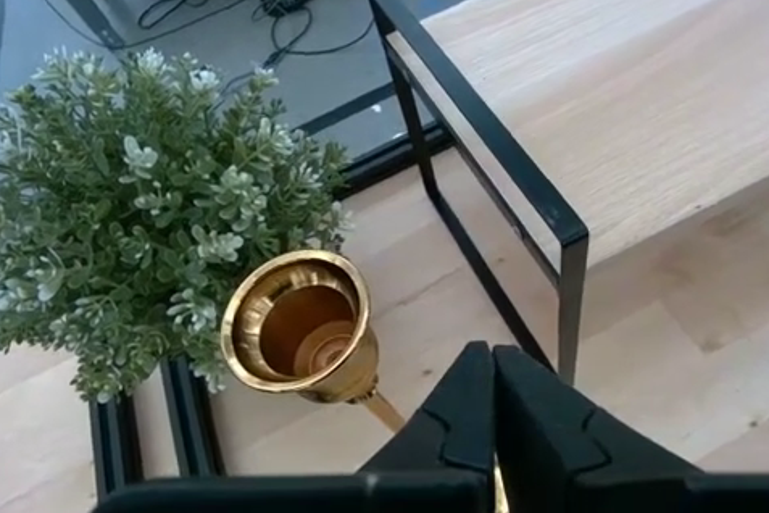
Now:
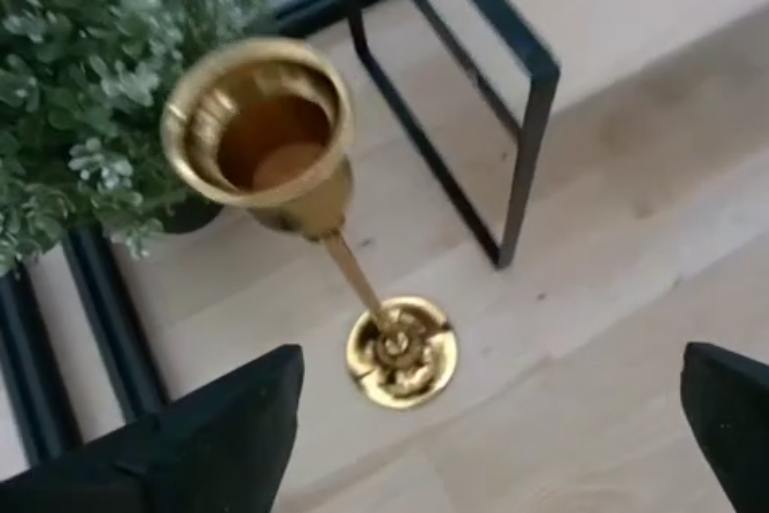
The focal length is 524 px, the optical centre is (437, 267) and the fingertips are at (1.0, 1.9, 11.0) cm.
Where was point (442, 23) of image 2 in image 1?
[489, 179]
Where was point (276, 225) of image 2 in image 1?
[311, 396]
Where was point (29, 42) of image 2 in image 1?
[150, 214]
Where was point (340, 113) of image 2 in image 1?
[359, 303]
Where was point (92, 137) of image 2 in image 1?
[188, 288]
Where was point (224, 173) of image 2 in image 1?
[267, 360]
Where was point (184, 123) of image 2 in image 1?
[232, 324]
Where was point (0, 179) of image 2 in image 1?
[114, 324]
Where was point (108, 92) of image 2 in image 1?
[202, 254]
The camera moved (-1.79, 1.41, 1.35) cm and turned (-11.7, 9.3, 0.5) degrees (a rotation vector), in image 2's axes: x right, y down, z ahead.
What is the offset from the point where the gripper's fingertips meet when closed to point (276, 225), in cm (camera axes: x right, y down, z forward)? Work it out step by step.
In image 1: (311, 396)
Lens distortion: small
With the camera's turn undone = (311, 396) rotated by (11.7, -9.3, -0.5) degrees = (222, 292)
Parallax in y = 292 - 225 = 67 px
Pixels from centre = 292 - 267 = 25 px
Depth = (focal length * move down - pixels from centre * move ahead) / parallax = (524 * 1.41 - 25 * 1.35) / 67 = (738.84 - 33.75) / 67 = 705.09 / 67 = 10.5 cm
Right of the camera = (x - centre x) * depth / focal length = (276 - 437) * 10.5 / 524 = -3.2 cm
Down from the camera = (y - centre y) * depth / focal length = (225 - 267) * 10.5 / 524 = -0.8 cm
Offset = (right, down, depth) - fingertips = (-3.2, -0.8, 10.5) - (1.0, 1.9, 11.0) = (-4.2, -2.7, -0.5) cm
Between the fingers? no
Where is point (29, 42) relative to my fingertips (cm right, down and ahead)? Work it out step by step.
In image 1: (150, 214)
Lens distortion: small
With the camera's turn undone = (150, 214) rotated by (11.7, -9.3, -0.5) degrees = (9, 92)
Parallax in y = 92 - 42 = 50 px
Pixels from centre = 92 - 267 = -175 px
Depth = (focal length * move down - pixels from centre * move ahead) / parallax = (524 * 1.41 - (-175) * 1.35) / 50 = (738.84 - (-236.25)) / 50 = 975.09 / 50 = 19.5 cm
Right of the camera ≈ -15.4 cm
Down from the camera ≈ -8.5 cm
Offset = (right, down, depth) - fingertips = (-15.4, -8.5, 19.5) - (1.0, 1.9, 11.0) = (-16.4, -10.4, 8.5) cm
Between the fingers? no
